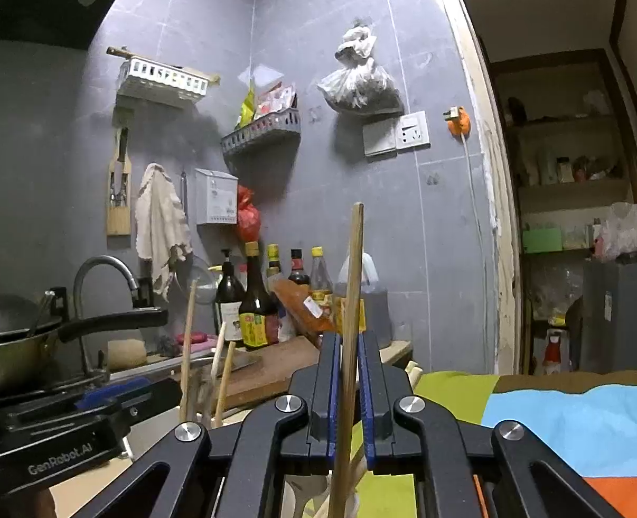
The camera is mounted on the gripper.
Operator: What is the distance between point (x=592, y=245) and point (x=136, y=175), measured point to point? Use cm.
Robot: 204.2 cm
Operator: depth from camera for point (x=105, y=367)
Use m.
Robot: 0.522 m
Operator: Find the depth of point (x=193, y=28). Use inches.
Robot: 33.9 in
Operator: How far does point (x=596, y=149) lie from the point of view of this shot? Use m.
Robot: 1.293 m
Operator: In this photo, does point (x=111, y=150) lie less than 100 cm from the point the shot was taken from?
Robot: yes
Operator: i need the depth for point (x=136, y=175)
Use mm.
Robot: 753 mm
